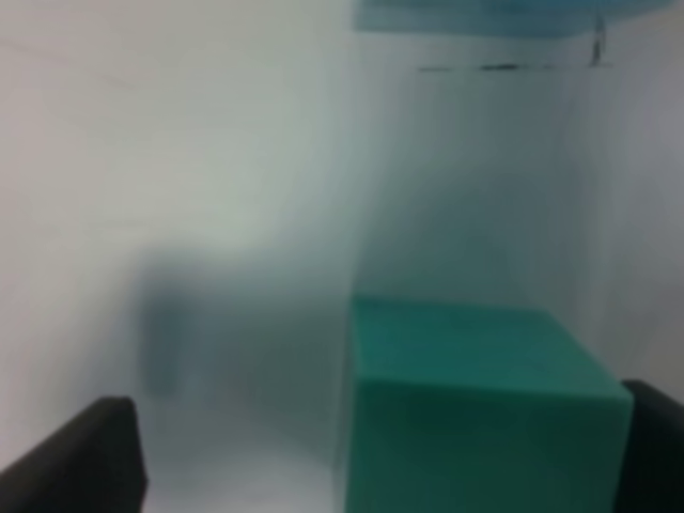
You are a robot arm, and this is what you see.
<question>which way to nudge the arm for the teal-green cube at pixel x=481, y=418, left or right</question>
<answer>Hmm, right.</answer>
